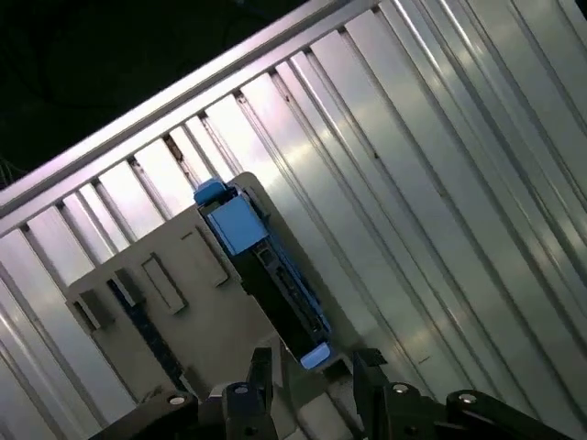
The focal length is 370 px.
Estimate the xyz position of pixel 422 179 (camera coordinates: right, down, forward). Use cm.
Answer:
(12.9, -4.4, 35.9)

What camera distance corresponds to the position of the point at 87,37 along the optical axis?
3.787ft

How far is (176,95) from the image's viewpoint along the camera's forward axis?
1.136ft

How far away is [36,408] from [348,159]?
1.258 ft

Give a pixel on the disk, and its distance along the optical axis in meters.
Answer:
(269, 270), 0.196 meters

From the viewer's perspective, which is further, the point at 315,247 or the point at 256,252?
the point at 315,247

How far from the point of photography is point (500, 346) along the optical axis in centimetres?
36.1

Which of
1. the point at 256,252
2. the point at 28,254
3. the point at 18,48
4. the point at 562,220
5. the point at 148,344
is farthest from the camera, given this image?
the point at 18,48

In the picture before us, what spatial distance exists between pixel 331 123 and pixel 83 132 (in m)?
1.095

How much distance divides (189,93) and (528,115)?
0.339 m

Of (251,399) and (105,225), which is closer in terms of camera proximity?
(251,399)

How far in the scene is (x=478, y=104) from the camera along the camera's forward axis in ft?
1.188

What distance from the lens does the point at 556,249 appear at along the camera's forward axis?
36.4 cm

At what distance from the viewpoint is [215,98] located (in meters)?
0.349

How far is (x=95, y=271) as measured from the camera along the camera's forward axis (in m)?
0.338

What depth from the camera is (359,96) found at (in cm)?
35.6

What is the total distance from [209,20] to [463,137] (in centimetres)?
108.6

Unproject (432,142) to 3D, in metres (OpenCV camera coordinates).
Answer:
(0.140, -0.081, 0.359)
